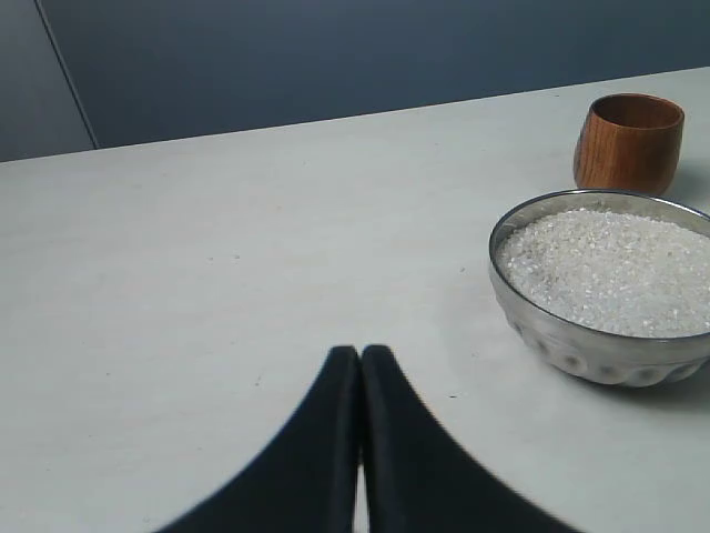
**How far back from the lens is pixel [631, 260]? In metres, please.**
about 0.329 metres

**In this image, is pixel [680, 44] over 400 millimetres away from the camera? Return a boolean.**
true

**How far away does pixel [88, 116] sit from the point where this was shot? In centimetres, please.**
about 88.2 centimetres

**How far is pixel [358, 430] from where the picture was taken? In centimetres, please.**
about 9.4 centimetres

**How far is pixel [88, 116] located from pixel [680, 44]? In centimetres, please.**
about 96.8 centimetres

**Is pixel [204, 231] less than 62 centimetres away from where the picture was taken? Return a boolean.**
true

